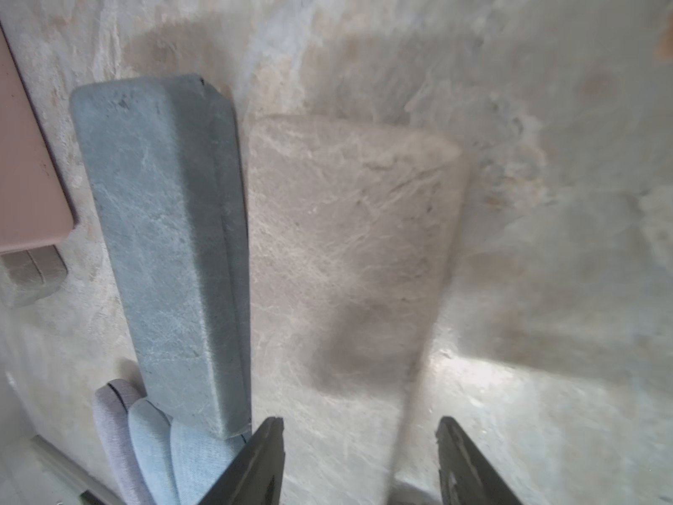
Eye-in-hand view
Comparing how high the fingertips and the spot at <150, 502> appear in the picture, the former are higher.
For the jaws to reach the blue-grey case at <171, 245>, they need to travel 8.6 cm to the left, 3.8 cm up and 5.5 cm forward.
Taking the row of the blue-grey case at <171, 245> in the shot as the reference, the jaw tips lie below it.
